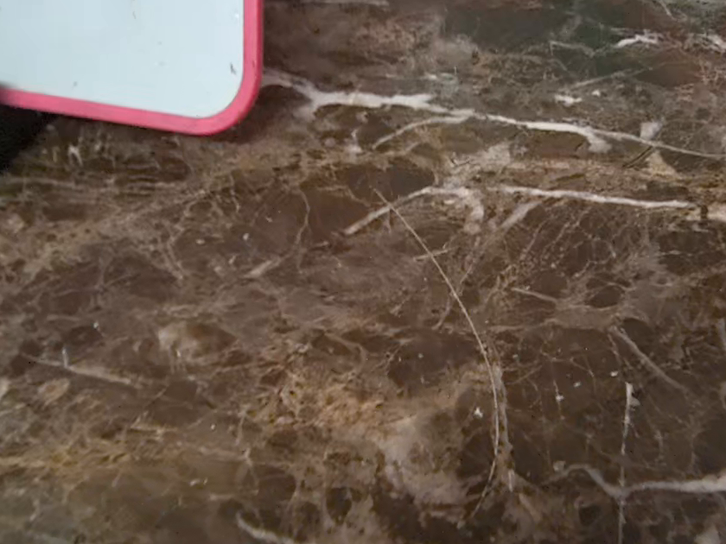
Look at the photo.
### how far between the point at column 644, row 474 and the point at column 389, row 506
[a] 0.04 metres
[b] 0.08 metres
b

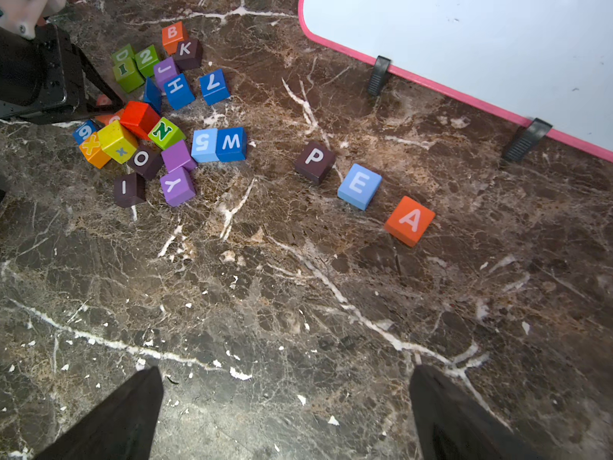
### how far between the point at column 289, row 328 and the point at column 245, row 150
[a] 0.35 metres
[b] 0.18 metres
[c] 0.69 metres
b

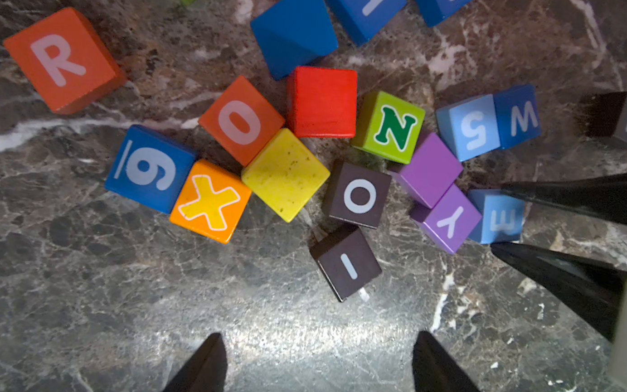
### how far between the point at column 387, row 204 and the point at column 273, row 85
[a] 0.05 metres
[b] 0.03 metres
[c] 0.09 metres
c

